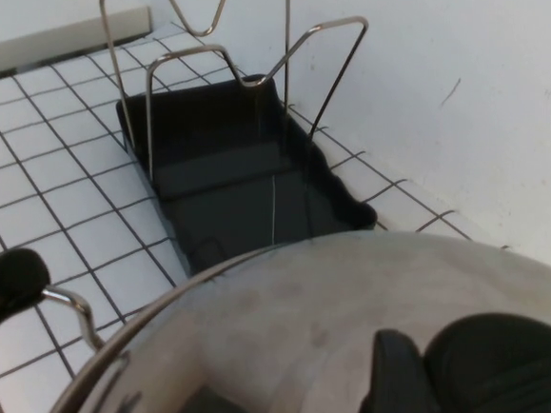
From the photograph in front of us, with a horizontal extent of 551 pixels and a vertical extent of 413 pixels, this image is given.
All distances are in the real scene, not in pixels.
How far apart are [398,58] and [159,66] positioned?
269mm

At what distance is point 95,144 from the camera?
489mm

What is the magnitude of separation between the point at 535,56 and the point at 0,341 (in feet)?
1.173

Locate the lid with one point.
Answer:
[285, 331]

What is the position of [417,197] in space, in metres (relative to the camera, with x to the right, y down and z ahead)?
(0.114, -0.007, 0.466)

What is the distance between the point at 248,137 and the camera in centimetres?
51.6

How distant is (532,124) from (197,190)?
243 millimetres

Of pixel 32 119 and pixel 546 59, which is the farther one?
pixel 32 119

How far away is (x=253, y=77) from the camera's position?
0.565 metres

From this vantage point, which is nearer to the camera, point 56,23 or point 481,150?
point 481,150

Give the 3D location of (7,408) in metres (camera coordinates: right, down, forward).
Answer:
(-0.145, 0.109, 0.312)

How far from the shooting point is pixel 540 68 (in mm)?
346

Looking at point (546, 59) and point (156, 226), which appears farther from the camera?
point (156, 226)

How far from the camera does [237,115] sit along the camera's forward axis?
0.522m

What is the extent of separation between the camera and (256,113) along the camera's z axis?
0.528m

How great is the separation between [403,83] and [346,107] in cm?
6.7

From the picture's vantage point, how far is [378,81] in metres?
0.455

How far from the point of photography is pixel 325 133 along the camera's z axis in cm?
52.1
